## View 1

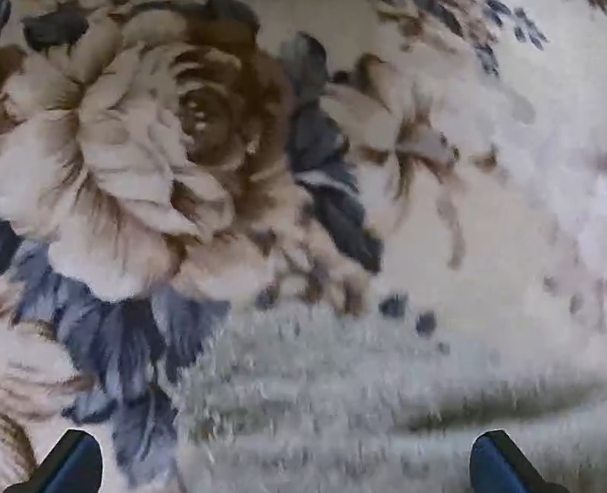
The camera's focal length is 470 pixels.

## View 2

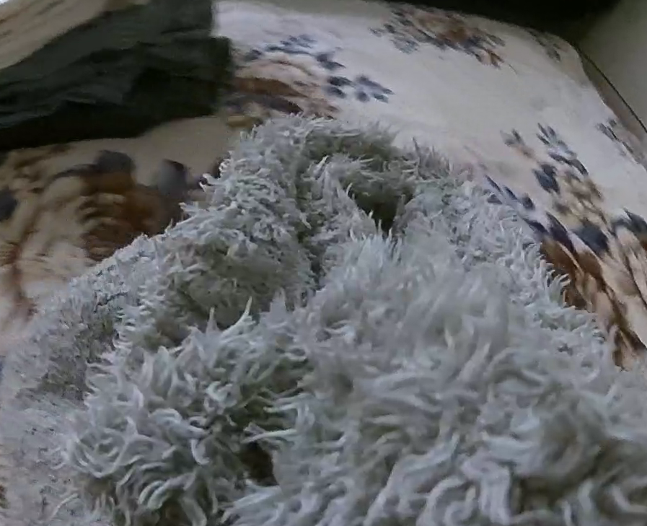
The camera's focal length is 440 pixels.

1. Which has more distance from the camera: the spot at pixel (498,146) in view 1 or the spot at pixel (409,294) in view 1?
The spot at pixel (498,146) in view 1
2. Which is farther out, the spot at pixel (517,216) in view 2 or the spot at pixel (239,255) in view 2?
The spot at pixel (517,216) in view 2
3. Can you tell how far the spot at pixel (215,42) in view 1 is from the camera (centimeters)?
~28.6cm
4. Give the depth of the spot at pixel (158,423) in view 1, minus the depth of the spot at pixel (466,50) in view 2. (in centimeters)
-35.2cm
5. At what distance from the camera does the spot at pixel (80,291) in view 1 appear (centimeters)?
~22.3cm
